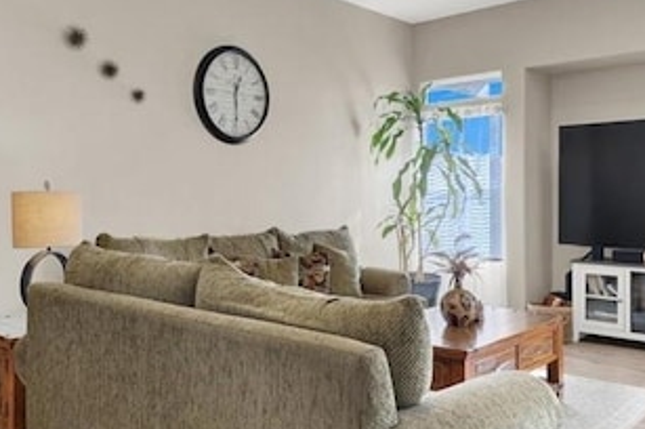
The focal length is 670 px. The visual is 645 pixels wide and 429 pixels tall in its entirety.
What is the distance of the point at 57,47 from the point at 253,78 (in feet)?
5.32

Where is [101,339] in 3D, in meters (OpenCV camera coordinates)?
(-0.78, 0.44, 2.32)

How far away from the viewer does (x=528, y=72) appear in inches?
239

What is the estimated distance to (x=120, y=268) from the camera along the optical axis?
2502mm

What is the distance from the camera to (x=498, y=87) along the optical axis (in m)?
6.26

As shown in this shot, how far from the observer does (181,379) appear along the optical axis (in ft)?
6.66

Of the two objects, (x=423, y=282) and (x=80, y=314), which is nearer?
(x=80, y=314)

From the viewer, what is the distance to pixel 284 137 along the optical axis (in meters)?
5.43

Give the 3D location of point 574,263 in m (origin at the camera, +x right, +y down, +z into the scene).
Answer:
(2.13, 0.41, 5.88)

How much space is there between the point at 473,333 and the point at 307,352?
2.10 meters

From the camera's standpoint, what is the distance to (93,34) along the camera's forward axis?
408 centimetres

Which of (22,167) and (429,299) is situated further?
(429,299)

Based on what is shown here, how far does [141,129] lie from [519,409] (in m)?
3.16

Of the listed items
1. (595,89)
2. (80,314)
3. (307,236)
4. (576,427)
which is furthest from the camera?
(595,89)

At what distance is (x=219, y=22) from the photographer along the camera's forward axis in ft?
16.1

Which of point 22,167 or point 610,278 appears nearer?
point 22,167

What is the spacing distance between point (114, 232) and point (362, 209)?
265 cm

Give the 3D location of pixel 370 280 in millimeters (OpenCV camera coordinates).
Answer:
(353, 495, 5129)

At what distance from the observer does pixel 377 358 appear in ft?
5.38

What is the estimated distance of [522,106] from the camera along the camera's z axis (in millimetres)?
6039

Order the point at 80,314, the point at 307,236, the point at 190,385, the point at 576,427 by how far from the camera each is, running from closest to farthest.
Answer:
the point at 190,385 < the point at 80,314 < the point at 576,427 < the point at 307,236

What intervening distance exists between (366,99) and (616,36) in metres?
2.11

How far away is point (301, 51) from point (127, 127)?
1868mm
